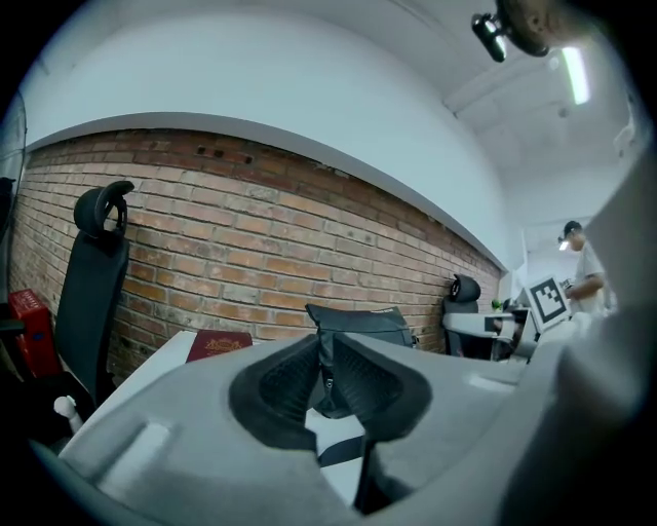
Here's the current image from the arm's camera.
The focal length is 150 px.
quick check: the point at 345,229 or the point at 435,220 closer to cam?
The point at 345,229.
Taking the point at 252,299 as the reference, how far behind it is the point at 418,324 in depth in m?
0.29 m.
How far apart are the point at 204,329 and the point at 418,324 in real space, point to point in m?
0.98 m.
